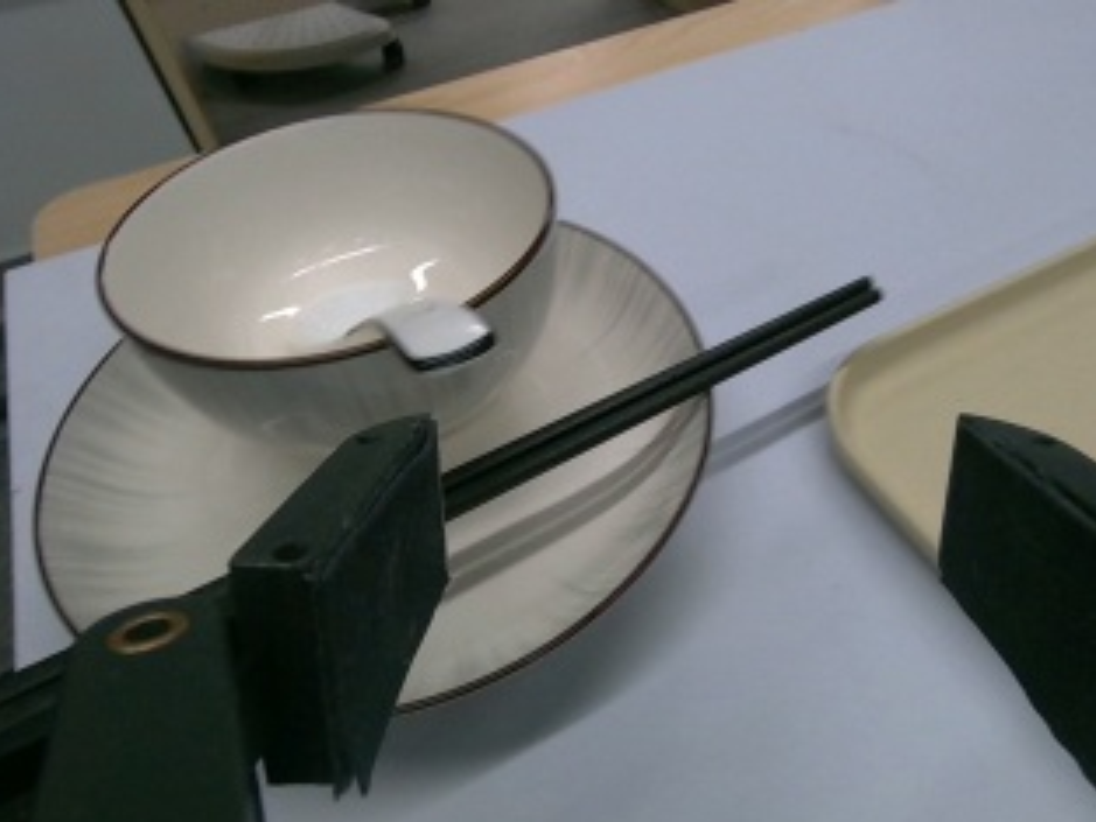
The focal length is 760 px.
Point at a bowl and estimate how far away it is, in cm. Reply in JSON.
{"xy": [362, 215], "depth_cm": 24.2}
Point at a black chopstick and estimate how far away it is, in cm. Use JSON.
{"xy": [558, 442], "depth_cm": 19.2}
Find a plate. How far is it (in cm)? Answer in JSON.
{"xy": [162, 487], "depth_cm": 22.0}
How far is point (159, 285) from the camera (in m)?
0.204
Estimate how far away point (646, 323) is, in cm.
23.9
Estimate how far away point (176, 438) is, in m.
0.231
